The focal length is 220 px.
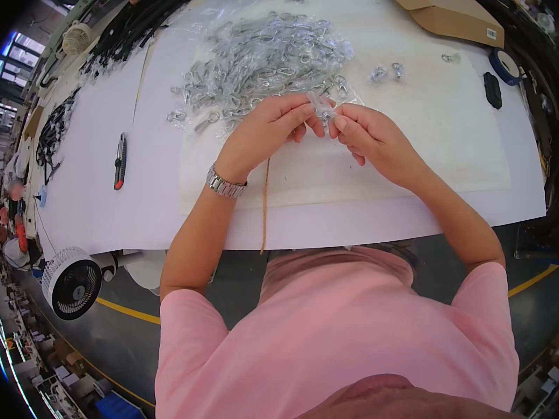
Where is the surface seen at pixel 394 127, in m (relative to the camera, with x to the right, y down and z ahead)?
(0.135, -0.098, 0.214)

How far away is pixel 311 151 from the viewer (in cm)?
34.6

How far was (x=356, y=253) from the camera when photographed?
1.463ft

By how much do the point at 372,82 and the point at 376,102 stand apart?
40mm

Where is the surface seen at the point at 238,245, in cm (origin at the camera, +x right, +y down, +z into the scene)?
(-7.0, 6.2, 35.8)

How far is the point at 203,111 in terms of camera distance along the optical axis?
385 millimetres

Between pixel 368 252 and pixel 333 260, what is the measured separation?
8.3cm

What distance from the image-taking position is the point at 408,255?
442mm

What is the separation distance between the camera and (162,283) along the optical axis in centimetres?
31.2

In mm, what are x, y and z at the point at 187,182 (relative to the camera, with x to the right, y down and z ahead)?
(-183, -53, 398)

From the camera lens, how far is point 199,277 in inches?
12.63

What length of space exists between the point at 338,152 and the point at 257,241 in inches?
7.81

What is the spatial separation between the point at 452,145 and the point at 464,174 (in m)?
0.059

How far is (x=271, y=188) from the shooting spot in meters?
0.352

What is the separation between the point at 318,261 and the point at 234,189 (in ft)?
0.883

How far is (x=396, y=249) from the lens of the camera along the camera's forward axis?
441mm

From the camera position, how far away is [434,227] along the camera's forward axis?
0.294 m

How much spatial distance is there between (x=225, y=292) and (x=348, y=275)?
101.7 cm
